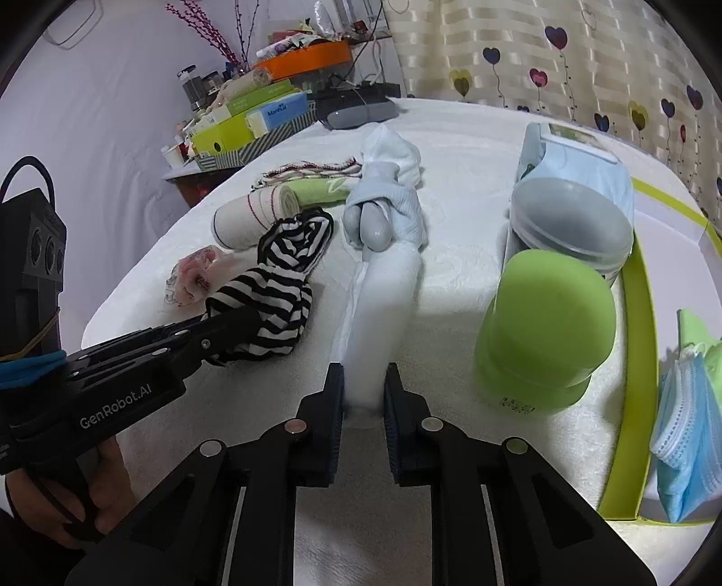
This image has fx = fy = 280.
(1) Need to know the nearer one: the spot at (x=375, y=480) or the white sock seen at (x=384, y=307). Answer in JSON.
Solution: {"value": "spot at (x=375, y=480)"}
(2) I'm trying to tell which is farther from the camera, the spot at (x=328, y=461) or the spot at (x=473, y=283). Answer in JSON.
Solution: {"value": "spot at (x=473, y=283)"}
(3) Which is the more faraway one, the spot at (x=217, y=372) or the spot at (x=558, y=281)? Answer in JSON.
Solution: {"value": "spot at (x=217, y=372)"}
